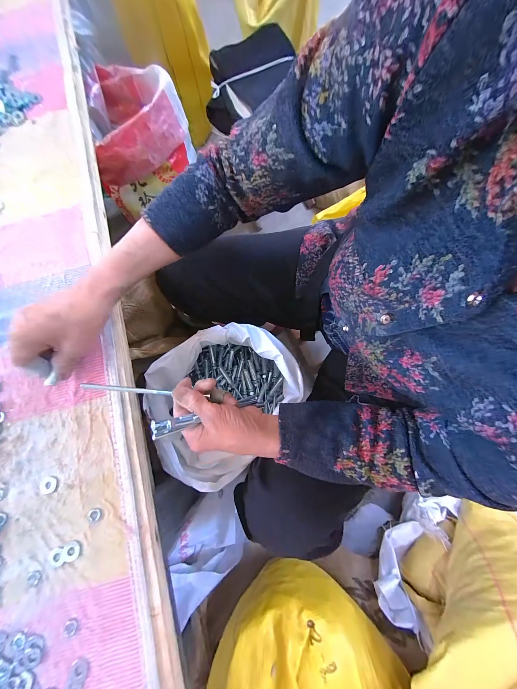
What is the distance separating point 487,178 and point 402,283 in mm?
89

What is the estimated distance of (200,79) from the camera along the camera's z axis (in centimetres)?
87.5

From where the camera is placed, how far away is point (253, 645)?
0.318 meters

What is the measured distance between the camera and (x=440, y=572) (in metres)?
0.387

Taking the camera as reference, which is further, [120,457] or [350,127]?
[120,457]

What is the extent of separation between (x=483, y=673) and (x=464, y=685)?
0.99 inches

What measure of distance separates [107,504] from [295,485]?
0.243 metres

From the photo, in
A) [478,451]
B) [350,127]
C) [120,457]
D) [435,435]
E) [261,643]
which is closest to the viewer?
[350,127]

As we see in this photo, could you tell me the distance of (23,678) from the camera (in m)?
0.242

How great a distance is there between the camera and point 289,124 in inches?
7.25

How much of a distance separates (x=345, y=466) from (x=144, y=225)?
35.6 centimetres

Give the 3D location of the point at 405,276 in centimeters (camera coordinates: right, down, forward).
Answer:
(13.5, -6.3, 21.2)

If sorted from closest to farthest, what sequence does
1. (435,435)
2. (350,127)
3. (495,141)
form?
(495,141) < (350,127) < (435,435)

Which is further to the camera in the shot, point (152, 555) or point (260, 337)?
point (260, 337)

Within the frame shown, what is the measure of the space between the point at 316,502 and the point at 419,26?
0.435m

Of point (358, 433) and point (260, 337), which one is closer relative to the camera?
point (358, 433)

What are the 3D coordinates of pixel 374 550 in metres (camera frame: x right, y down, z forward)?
(0.284, 0.508, 0.567)

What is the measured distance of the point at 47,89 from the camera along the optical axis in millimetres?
404

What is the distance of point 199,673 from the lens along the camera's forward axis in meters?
0.359

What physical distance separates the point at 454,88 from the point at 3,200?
57.2cm

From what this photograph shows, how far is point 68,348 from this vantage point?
0.807 feet

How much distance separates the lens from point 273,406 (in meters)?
0.515

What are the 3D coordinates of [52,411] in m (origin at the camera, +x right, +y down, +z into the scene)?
(-0.265, 0.086, 0.296)
